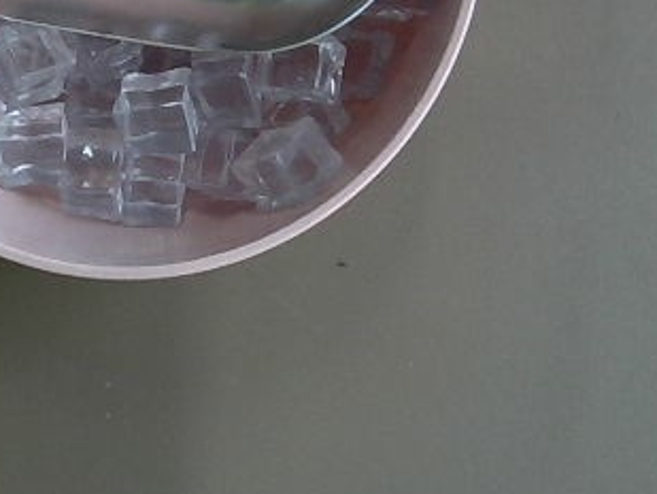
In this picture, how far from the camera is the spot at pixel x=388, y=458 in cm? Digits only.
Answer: 36.8
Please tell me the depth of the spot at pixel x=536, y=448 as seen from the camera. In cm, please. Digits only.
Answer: 37.0
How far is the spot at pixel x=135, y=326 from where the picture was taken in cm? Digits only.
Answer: 36.5
